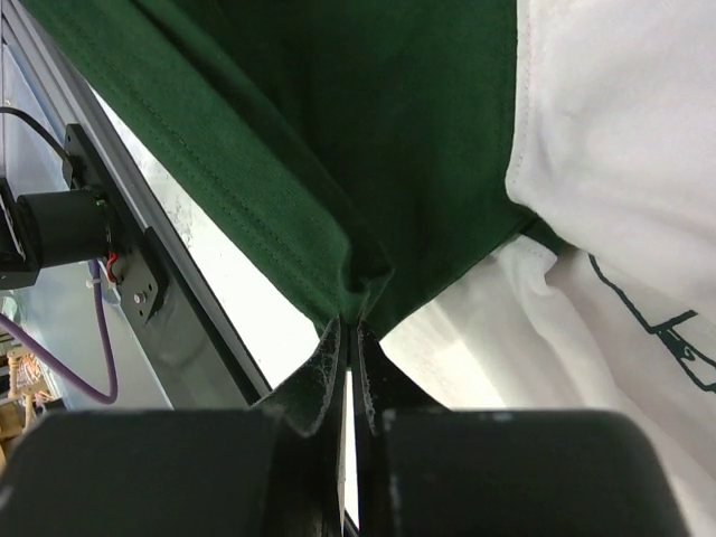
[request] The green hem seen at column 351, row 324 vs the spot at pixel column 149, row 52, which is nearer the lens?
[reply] green hem seen at column 351, row 324
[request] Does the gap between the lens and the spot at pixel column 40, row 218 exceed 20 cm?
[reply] Yes
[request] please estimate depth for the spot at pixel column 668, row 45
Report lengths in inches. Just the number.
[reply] 4.7
